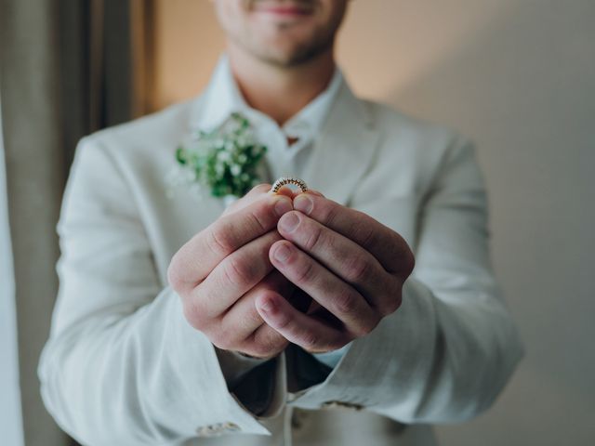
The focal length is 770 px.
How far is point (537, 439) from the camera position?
82.4 inches

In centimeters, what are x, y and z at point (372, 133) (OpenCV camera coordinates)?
(13, -15, 134)

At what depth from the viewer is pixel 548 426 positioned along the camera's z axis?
2078mm

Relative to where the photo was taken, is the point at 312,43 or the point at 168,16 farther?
the point at 168,16

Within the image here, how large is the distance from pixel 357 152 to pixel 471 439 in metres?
1.16

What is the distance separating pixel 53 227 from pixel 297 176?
0.58 metres

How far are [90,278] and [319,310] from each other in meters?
0.48

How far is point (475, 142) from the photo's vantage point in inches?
84.0

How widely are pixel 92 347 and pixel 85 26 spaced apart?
0.98 meters

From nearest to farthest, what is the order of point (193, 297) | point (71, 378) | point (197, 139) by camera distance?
point (193, 297), point (71, 378), point (197, 139)

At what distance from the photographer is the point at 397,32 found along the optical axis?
215cm

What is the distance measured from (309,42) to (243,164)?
241 mm

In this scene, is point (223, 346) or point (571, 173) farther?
point (571, 173)

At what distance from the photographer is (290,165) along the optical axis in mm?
1288

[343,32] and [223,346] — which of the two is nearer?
[223,346]

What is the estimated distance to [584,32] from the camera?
2.06m

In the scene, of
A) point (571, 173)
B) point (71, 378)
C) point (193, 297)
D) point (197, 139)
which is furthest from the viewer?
point (571, 173)

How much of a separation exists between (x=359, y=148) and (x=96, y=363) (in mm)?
562

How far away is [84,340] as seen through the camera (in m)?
1.06

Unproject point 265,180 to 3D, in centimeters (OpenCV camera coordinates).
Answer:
(-5, -7, 126)

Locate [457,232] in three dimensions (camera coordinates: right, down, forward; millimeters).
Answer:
(256, 16, 1236)

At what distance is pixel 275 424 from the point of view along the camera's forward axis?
3.31 feet

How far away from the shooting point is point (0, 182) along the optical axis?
1.46m
